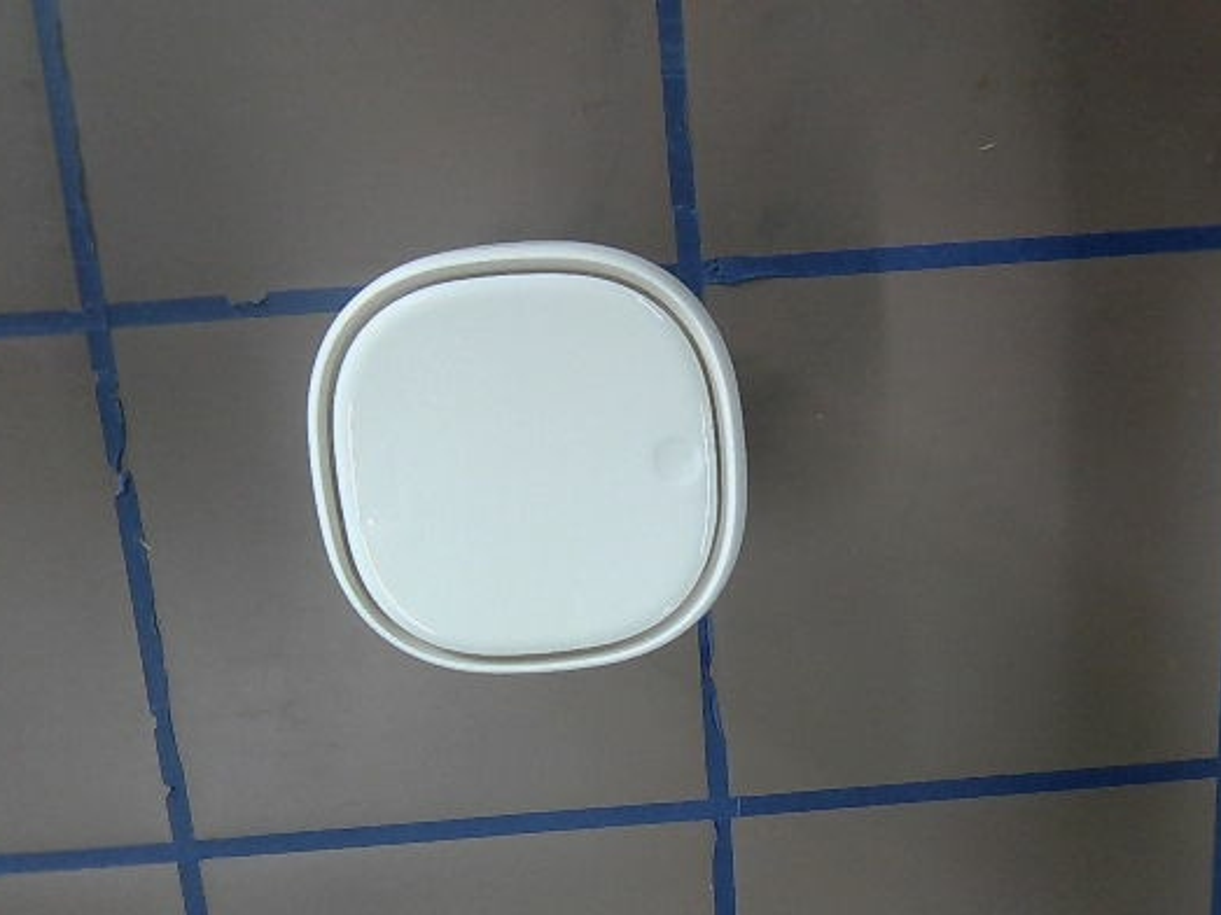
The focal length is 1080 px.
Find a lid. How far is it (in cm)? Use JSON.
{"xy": [531, 461], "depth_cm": 32.7}
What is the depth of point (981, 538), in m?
0.480
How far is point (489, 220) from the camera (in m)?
0.443
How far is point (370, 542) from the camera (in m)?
0.329
